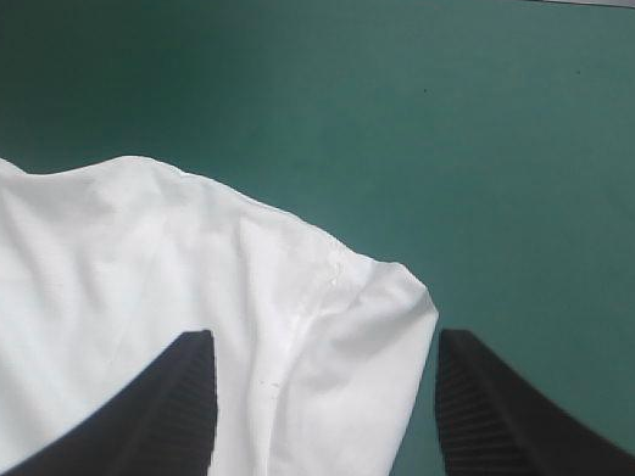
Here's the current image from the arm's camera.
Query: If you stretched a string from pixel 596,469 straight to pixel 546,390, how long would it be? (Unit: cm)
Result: 33.4
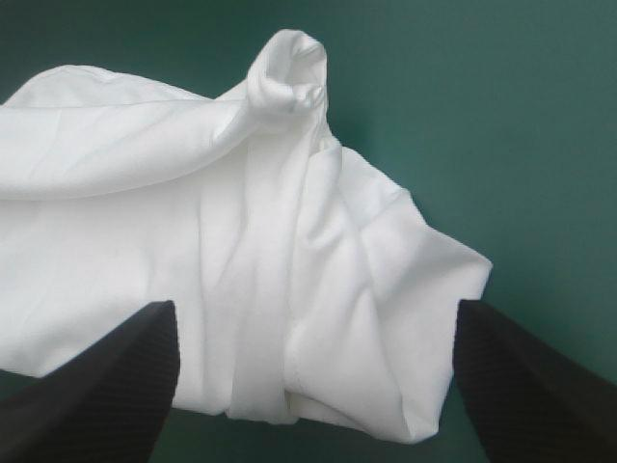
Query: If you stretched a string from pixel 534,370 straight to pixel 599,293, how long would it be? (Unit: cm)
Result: 11.4
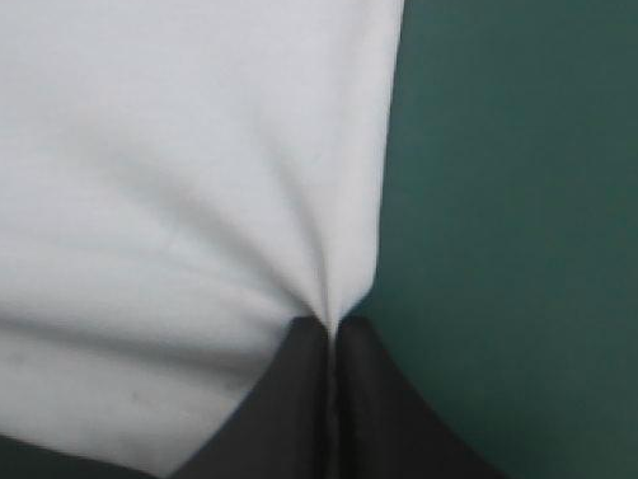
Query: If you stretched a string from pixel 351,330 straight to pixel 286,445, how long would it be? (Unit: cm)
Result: 3.7
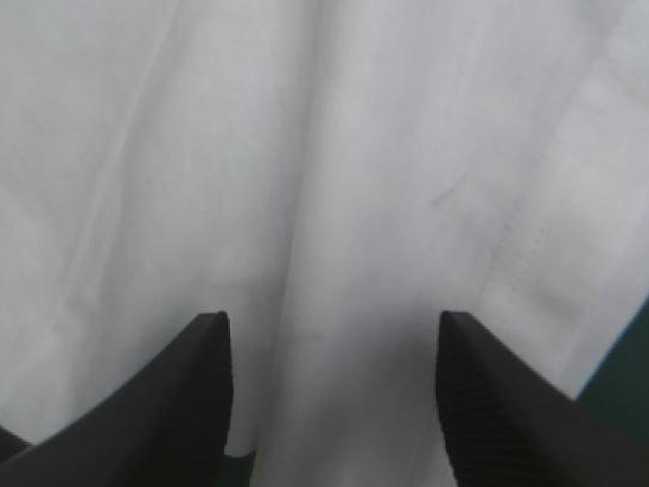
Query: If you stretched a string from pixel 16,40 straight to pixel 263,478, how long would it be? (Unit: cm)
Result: 12.2
